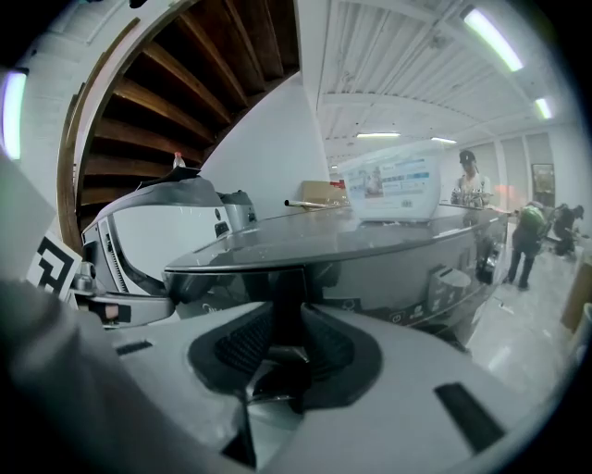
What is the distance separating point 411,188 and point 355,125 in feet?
12.657

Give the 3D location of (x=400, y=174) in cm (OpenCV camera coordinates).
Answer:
(14.5, -8.0, 14.2)

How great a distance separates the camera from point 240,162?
4.594 ft

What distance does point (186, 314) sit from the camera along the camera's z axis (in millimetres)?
144

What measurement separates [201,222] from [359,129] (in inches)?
161.50

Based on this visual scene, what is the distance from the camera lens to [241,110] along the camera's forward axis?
119.2cm

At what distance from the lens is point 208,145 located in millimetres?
1284

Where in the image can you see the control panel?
[445,287]

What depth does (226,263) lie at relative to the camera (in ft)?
0.435

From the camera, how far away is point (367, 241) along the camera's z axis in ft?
0.438

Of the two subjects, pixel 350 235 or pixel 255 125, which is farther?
pixel 255 125

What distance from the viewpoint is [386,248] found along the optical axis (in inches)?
4.02

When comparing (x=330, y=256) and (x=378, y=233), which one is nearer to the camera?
(x=330, y=256)

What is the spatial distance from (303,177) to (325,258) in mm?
1559

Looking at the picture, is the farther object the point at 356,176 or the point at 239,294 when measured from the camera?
the point at 356,176

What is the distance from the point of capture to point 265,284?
11.9 centimetres

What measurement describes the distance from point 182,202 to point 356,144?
474.8 cm

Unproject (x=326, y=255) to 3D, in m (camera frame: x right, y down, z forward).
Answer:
(0.032, 0.016, 0.111)
